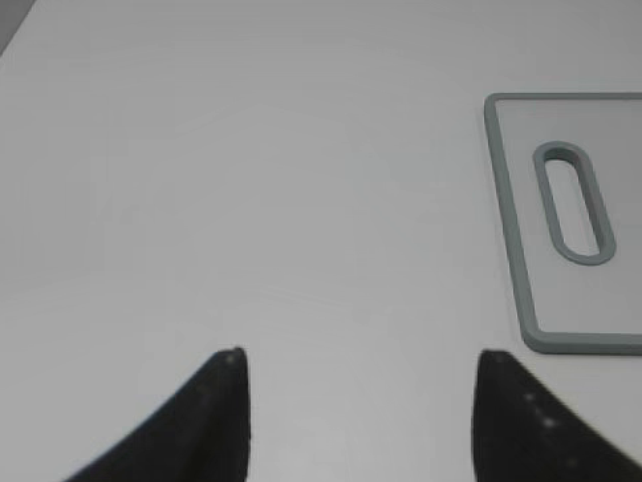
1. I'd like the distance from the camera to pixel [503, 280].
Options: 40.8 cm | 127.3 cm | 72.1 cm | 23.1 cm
40.8 cm
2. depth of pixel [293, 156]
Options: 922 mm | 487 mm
487 mm
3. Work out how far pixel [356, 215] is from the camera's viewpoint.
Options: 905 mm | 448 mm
448 mm
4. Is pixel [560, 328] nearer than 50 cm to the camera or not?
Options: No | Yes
Yes
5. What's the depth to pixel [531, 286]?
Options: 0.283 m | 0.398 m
0.398 m
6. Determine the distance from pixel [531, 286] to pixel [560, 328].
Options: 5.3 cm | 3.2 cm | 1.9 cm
3.2 cm
